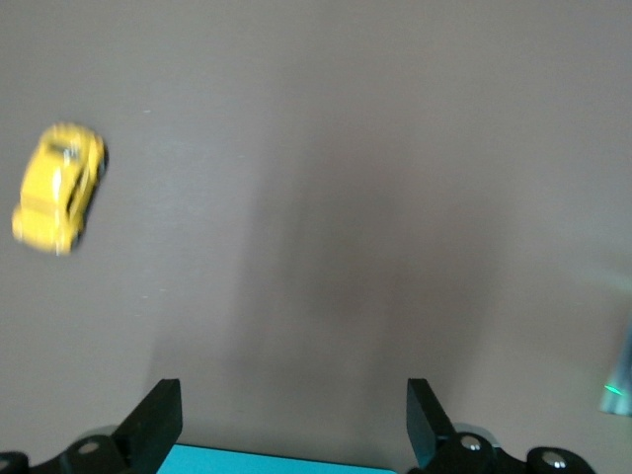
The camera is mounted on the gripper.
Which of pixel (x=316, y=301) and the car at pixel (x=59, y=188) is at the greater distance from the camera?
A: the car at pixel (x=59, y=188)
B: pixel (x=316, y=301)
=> B
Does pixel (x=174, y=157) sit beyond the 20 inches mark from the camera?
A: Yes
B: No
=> B
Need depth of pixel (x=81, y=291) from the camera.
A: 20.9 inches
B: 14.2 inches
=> B
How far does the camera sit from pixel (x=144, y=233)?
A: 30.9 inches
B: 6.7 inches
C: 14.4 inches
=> C
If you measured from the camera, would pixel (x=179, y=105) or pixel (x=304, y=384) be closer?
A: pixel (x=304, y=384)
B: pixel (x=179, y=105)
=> B
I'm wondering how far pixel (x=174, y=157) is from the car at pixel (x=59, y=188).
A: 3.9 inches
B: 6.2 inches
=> A
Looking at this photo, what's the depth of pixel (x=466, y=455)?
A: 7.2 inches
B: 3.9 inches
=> B
